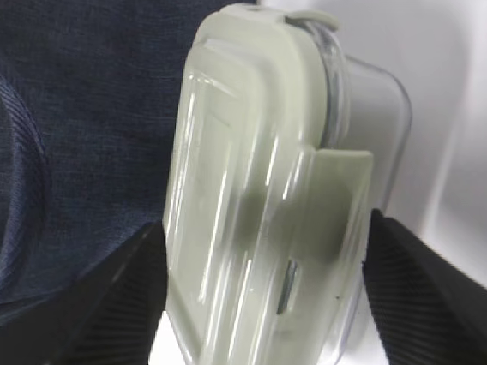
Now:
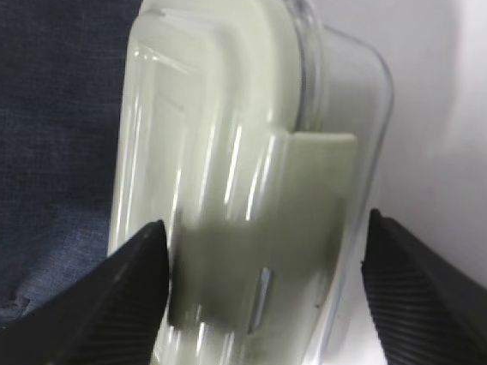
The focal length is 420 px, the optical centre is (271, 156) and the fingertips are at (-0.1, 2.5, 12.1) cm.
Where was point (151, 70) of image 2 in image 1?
[203, 91]
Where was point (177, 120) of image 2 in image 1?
[225, 135]
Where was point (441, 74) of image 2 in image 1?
[449, 100]
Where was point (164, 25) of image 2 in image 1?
[215, 55]
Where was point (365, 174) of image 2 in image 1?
[385, 185]
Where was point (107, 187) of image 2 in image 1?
[160, 189]
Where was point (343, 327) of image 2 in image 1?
[362, 325]
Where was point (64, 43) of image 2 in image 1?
[127, 64]
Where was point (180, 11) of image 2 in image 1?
[230, 44]
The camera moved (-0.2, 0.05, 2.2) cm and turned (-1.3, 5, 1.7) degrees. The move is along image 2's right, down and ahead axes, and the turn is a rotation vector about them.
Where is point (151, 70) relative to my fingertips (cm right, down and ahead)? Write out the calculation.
Same point in image 1: (203, 91)
Lens distortion: small, but the point shifts too little to triangulate reliably
Depth: about 14.0 cm
Right of the camera = (x - centre x) * depth / focal length = (151 - 271) * 14.0 / 420 = -4.0 cm
Down from the camera = (y - centre y) * depth / focal length = (70 - 156) * 14.0 / 420 = -2.9 cm
Offset = (right, down, depth) - fingertips = (-4.0, -2.9, 14.0) - (-0.1, 2.5, 12.1) = (-3.9, -5.4, 1.9) cm
If I closed now, would that point be between the fingertips? no
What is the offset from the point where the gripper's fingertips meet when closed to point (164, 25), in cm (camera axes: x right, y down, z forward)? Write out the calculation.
Same point in image 1: (215, 55)
Lens distortion: small
With the camera's turn undone = (215, 55) rotated by (1.3, -5, -1.7) degrees = (174, 45)
Disparity in y = 45 - 25 = 20 px
Pixels from centre = 45 - 156 = -111 px
Depth = (focal length * move down - pixels from centre * move ahead) / disparity = (420 * 0.05 - (-111) * 2.2) / 20 = (21 - (-244.2)) / 20 = 265.2 / 20 = 13.3 cm
Right of the camera = (x - centre x) * depth / focal length = (164 - 271) * 13.3 / 420 = -3.4 cm
Down from the camera = (y - centre y) * depth / focal length = (25 - 156) * 13.3 / 420 = -4.1 cm
Offset = (right, down, depth) - fingertips = (-3.4, -4.1, 13.3) - (-0.1, 2.5, 12.1) = (-3.3, -6.6, 1.2) cm
If I closed now, would that point be between the fingertips? no
